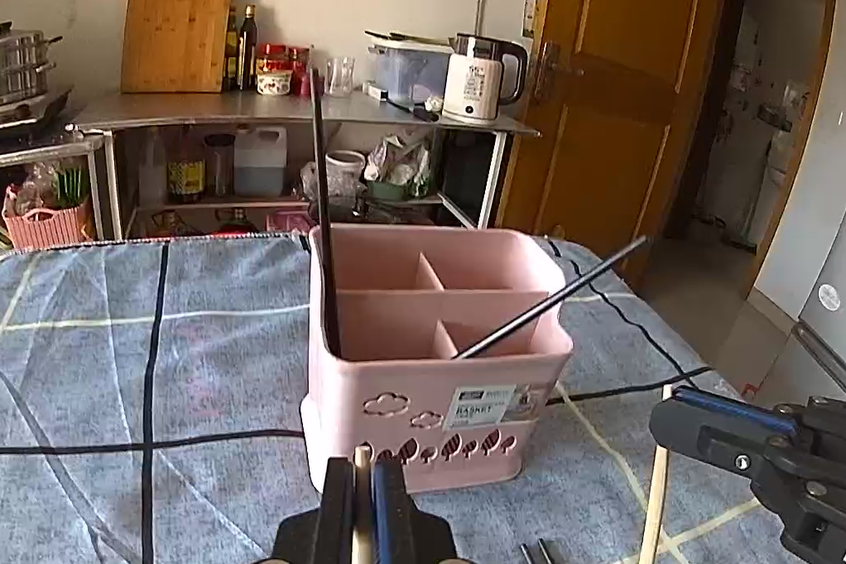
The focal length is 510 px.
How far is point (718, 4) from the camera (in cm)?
119.9
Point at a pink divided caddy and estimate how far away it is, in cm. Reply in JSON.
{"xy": [420, 296], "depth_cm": 29.0}
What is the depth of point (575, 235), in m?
1.68
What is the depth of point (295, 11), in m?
1.31
